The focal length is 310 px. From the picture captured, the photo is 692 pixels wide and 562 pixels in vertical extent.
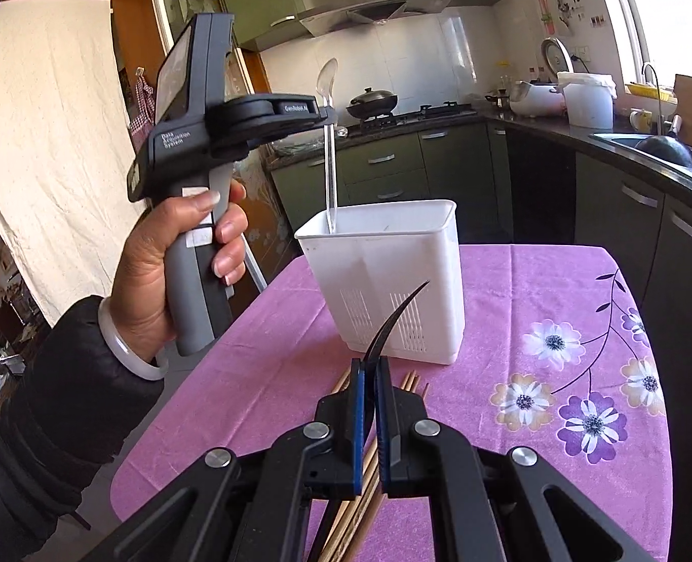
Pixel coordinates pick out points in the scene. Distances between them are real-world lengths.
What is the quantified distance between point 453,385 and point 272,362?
232mm

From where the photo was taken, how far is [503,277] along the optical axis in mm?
395

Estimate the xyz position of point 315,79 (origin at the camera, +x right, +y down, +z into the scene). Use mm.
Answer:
(-237, -1438, 1888)

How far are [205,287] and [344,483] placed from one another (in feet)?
0.498

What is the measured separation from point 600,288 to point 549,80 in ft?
5.344

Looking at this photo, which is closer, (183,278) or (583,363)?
(183,278)

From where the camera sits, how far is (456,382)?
0.285 meters

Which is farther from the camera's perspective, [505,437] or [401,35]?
[401,35]

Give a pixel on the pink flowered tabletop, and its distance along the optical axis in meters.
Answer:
[544, 305], 0.326 meters

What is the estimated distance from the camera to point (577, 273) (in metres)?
0.349

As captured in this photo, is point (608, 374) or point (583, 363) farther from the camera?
point (583, 363)

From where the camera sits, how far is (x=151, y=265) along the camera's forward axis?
0.153m

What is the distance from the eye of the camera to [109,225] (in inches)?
36.79

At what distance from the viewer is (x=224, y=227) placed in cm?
18.3

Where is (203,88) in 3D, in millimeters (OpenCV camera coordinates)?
(-81, -108, 137)

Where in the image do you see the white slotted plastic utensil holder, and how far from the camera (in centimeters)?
(387, 274), 26.5 centimeters

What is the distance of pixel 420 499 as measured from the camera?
0.198 metres

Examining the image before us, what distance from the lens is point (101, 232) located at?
883 millimetres

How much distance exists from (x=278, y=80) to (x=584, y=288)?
2.299 m
